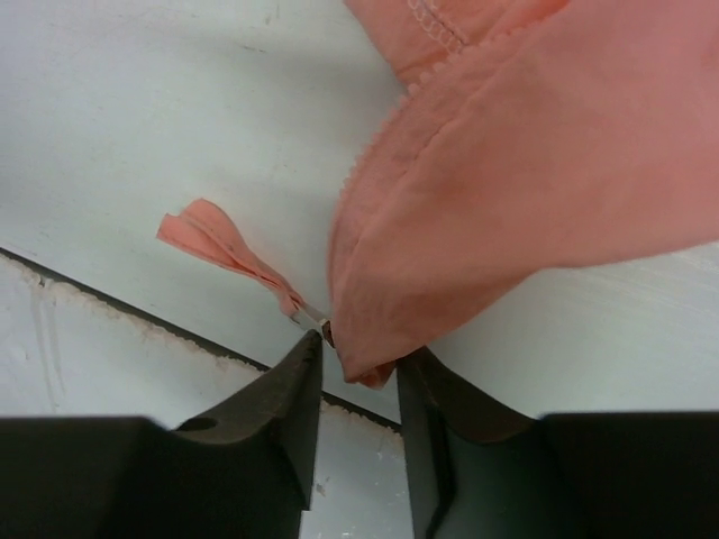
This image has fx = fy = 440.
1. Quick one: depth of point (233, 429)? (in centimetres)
7 centimetres.
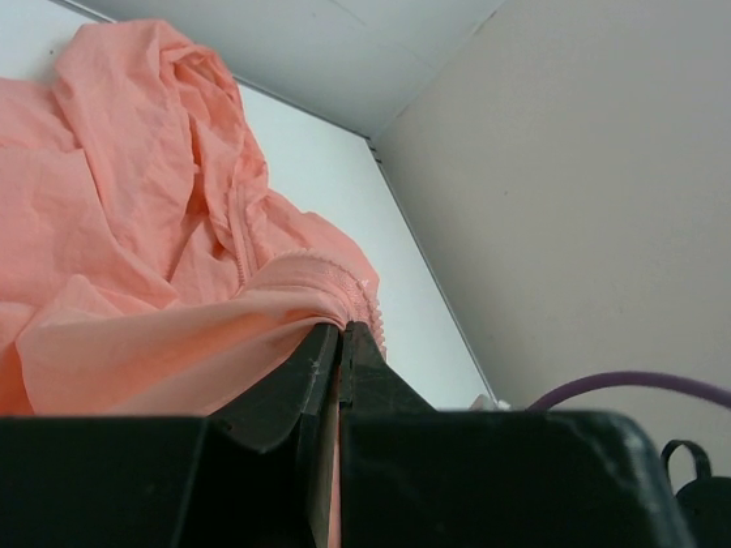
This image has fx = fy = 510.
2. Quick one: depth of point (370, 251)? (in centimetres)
70 centimetres.
